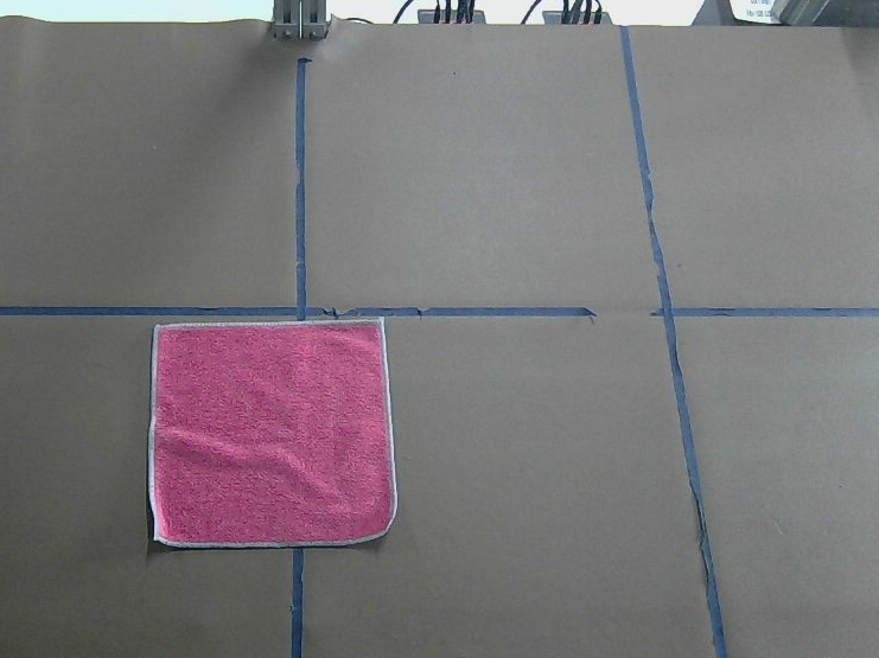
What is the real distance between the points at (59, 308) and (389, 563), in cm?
44.5
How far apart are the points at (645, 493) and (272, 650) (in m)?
0.400
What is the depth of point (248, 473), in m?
0.827
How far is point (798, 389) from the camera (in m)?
0.870
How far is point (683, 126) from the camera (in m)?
0.987
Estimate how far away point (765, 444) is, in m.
0.850
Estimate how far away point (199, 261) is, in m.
0.922
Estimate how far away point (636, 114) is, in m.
0.992
